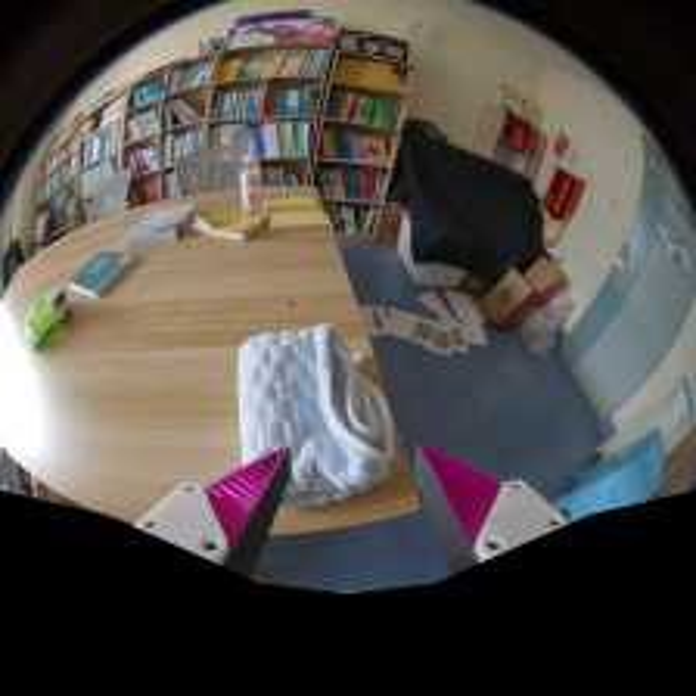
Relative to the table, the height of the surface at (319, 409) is 65mm.
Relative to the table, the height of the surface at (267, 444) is 63mm.
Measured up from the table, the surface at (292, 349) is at 77mm.
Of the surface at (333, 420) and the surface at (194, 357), the surface at (333, 420) is higher.
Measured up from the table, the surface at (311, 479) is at 56mm.
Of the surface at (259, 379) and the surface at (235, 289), the surface at (259, 379) is higher.
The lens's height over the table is 343mm.
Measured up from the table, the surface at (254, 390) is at 66mm.
